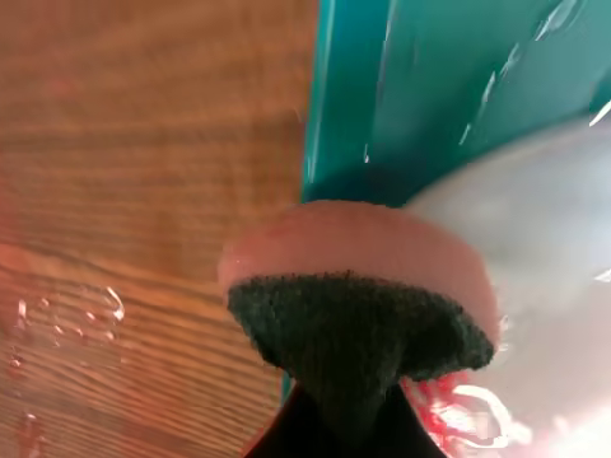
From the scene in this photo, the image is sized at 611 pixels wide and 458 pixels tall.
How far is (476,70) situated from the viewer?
10.3 cm

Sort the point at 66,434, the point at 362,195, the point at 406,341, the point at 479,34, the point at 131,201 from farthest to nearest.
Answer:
the point at 66,434 > the point at 131,201 > the point at 362,195 > the point at 479,34 > the point at 406,341

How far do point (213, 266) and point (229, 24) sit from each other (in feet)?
0.261

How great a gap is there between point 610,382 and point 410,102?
94 millimetres

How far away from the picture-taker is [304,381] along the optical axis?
0.070 m

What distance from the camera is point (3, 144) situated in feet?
0.572

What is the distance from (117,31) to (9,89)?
5.6cm

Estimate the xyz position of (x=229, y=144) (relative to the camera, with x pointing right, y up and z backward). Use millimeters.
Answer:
(-24, 27, -137)

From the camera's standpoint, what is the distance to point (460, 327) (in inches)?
3.03

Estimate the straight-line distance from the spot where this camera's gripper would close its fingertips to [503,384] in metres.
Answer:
0.052

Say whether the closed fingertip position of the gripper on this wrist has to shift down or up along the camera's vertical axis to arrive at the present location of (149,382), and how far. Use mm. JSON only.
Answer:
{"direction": "down", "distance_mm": 29}

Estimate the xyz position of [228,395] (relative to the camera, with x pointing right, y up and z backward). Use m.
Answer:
(-0.030, -0.064, -0.163)

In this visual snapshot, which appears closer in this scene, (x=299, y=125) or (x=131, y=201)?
(x=299, y=125)

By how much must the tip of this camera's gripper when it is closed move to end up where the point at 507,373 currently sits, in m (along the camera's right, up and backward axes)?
(0.048, -0.007, -0.016)

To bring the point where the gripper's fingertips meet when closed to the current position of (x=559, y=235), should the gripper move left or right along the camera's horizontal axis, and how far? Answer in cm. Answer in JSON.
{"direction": "right", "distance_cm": 5.6}

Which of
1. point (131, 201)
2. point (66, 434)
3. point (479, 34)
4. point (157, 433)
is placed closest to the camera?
point (479, 34)

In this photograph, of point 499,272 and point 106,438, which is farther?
point 106,438

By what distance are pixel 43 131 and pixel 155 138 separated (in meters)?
0.051

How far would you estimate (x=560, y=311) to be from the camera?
4.05 inches

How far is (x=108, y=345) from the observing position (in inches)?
7.10

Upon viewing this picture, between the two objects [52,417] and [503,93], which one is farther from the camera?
[52,417]

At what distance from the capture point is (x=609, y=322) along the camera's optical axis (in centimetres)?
10.0

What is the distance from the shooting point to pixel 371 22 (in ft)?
0.363

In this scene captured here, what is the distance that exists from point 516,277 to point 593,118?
4.4cm

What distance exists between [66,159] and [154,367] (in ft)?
0.287

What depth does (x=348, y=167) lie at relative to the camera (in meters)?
0.122

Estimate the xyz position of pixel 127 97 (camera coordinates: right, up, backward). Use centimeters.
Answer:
(-6.0, 4.5, -14.7)
